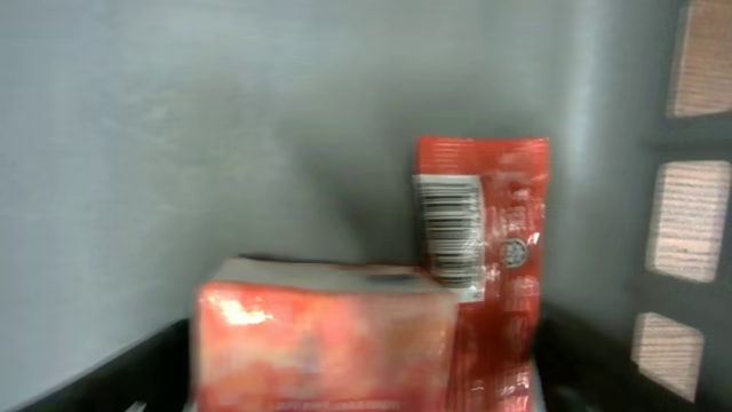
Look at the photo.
**is it lined up with the red packet @ 486,218 within 1.1 inches or not
Reply YES or NO.**
NO

**The gripper needs to line up with the blurred red box @ 326,337; what side-to-side move does that take (inches)? Digits only. Count right as positive.**
-0.3

